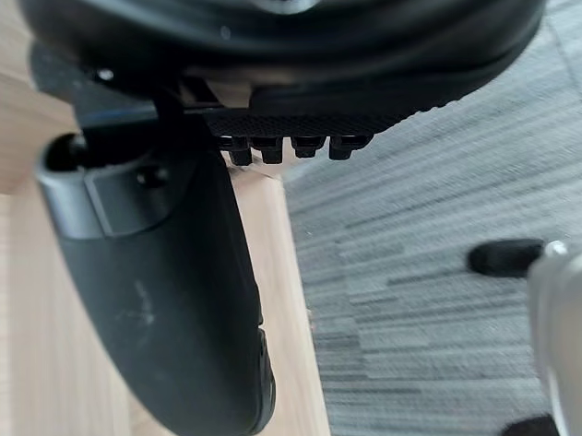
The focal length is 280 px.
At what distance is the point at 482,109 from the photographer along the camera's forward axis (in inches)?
21.04

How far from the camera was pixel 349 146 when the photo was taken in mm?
106

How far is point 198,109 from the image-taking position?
0.199 ft

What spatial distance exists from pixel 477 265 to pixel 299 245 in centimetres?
39.0

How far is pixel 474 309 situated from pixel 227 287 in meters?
0.59

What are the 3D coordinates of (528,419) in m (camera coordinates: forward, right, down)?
(0.454, 0.403, 0.344)

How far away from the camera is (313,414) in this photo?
0.62 m

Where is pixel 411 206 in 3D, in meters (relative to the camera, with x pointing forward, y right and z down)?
(0.587, 0.256, -0.026)

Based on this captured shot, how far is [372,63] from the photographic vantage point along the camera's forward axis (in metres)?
0.05

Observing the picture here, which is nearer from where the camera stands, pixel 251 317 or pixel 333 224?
pixel 251 317

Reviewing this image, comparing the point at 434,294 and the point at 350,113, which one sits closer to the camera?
the point at 350,113

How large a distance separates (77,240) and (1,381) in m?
0.66

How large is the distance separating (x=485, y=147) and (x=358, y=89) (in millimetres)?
601

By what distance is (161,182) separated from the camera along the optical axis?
50 millimetres

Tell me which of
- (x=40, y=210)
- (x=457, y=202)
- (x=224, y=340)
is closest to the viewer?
(x=224, y=340)

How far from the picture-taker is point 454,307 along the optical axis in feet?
1.74

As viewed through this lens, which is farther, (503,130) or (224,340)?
(503,130)

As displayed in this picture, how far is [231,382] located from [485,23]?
0.300 feet

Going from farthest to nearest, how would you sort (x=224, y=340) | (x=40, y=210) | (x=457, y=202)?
(x=457, y=202) > (x=40, y=210) > (x=224, y=340)

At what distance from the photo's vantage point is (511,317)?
0.48 meters

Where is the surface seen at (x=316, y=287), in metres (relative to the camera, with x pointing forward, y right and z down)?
(0.690, 0.064, 0.172)

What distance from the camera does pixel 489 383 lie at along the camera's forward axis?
49.0 centimetres

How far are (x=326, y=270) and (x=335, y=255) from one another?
43 mm
